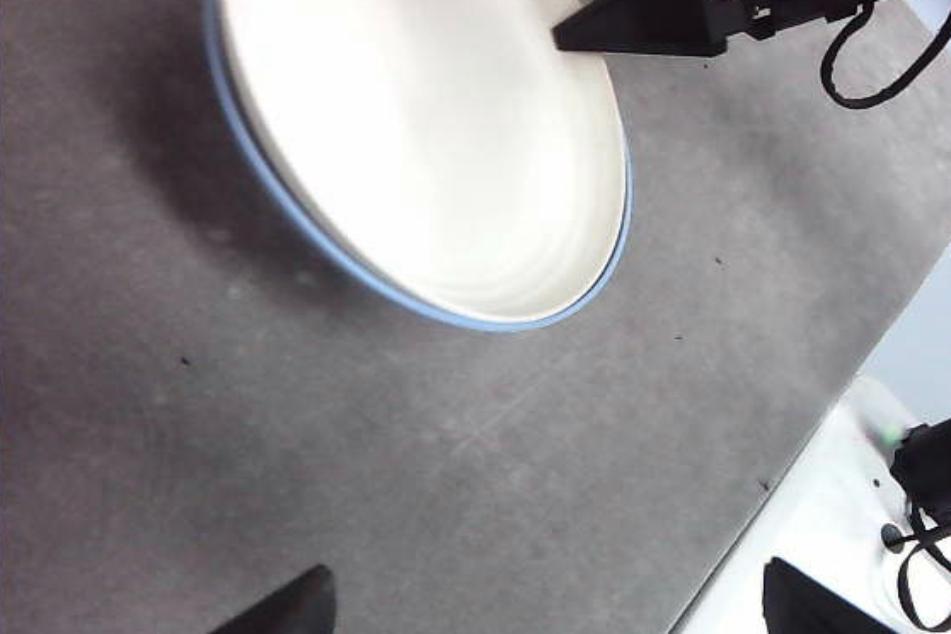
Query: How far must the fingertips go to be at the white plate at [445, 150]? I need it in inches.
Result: 10.7in.
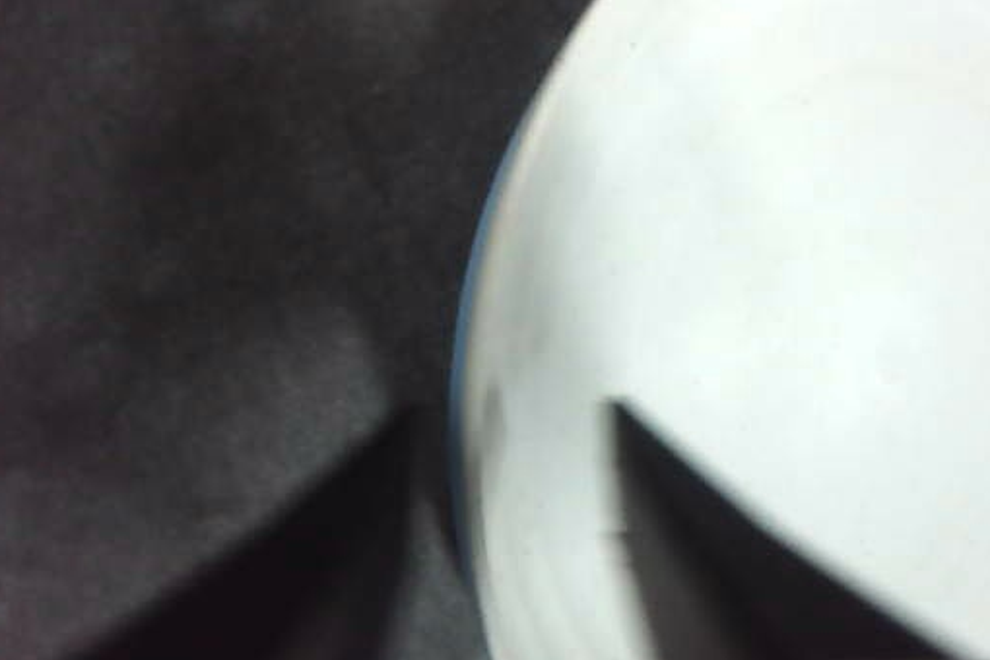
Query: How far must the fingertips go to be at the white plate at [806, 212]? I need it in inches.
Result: 3.2in.
